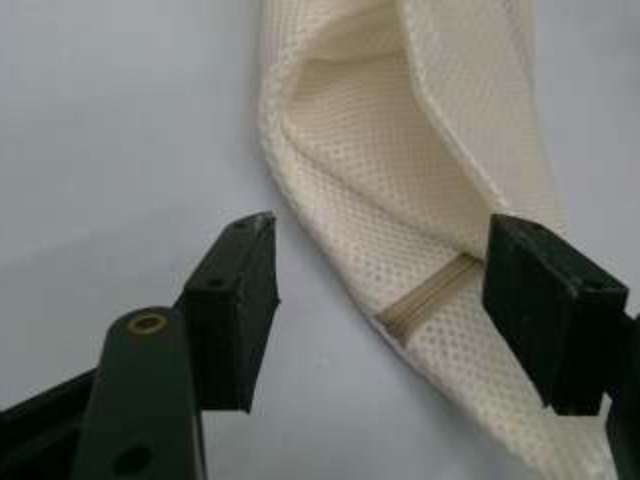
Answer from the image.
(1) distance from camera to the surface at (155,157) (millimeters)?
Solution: 162 mm
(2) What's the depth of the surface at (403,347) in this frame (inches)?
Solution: 6.1 in
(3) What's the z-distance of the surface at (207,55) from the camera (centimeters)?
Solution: 18.9 cm
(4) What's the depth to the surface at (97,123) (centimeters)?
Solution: 16.2 cm
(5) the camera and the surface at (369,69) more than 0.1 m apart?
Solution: yes
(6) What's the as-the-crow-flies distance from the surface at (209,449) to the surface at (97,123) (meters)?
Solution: 0.120 m
